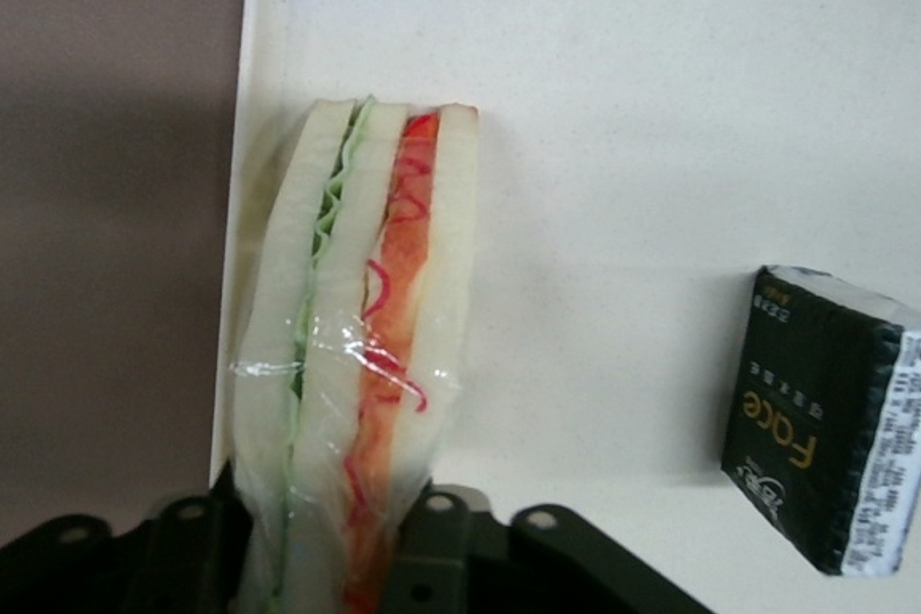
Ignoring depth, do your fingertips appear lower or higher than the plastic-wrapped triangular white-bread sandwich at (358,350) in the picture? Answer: lower
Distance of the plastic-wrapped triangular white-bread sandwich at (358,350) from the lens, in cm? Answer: 11.9 centimetres
